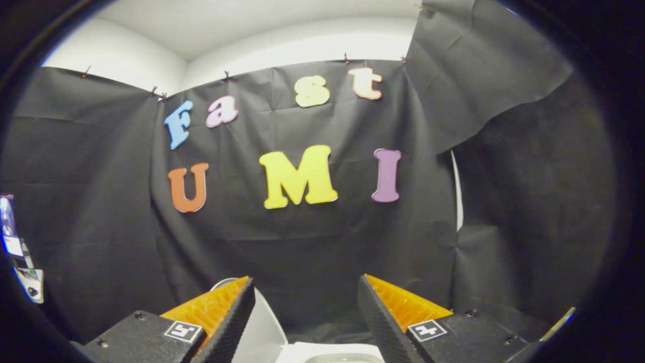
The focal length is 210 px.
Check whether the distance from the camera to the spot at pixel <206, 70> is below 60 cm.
No
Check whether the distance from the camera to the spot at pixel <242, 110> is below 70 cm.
No
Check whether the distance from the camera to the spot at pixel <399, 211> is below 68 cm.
No
